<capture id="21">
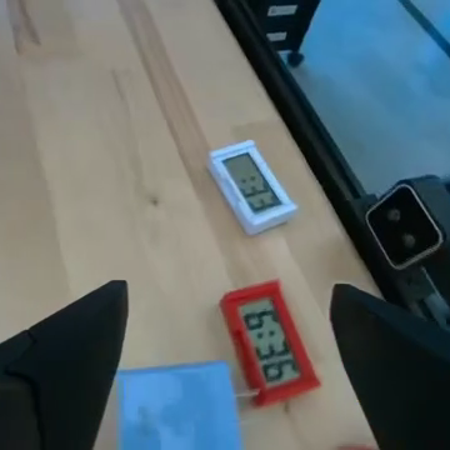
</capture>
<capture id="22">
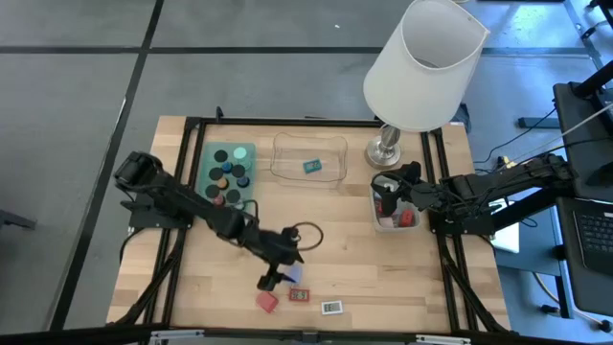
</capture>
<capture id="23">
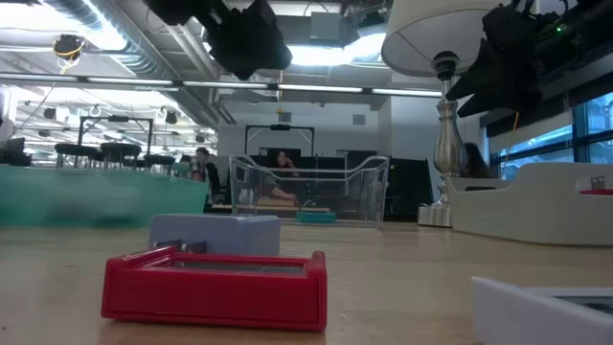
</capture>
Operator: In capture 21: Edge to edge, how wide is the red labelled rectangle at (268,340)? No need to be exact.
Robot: 0.04 meters
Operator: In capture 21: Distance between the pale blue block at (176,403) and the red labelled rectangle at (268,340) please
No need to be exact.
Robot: 0.06 meters
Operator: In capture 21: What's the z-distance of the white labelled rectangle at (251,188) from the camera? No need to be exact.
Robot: 0.27 meters
